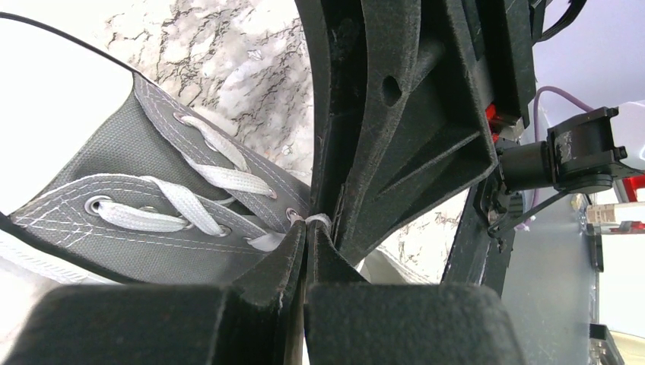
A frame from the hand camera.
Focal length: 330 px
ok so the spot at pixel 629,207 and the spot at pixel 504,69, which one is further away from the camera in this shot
The spot at pixel 629,207.
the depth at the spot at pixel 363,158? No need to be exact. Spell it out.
Twelve centimetres.
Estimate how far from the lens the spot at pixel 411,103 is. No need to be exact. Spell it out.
Twelve centimetres.
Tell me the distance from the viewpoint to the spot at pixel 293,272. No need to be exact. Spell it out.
Nine centimetres.
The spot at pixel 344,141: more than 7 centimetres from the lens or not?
Yes.
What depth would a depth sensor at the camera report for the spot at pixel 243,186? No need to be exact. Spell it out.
Fourteen centimetres.
